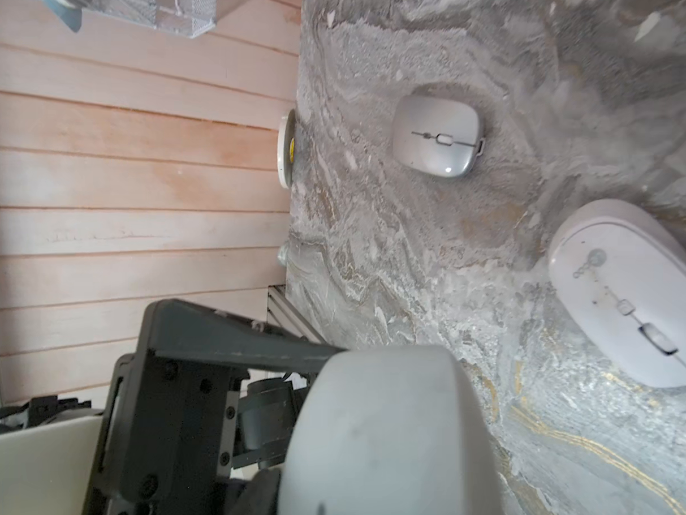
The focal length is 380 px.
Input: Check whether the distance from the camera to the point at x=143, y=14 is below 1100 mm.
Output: yep
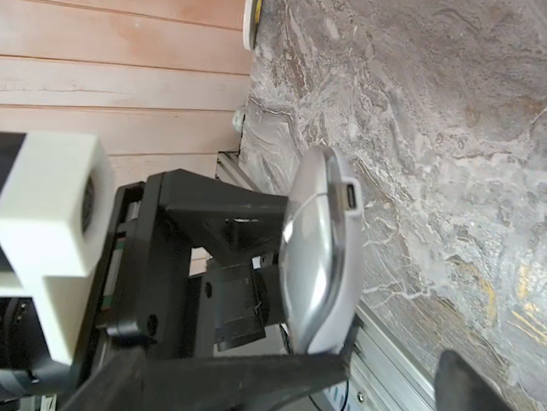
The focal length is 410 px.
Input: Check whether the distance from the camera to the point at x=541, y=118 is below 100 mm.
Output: nope
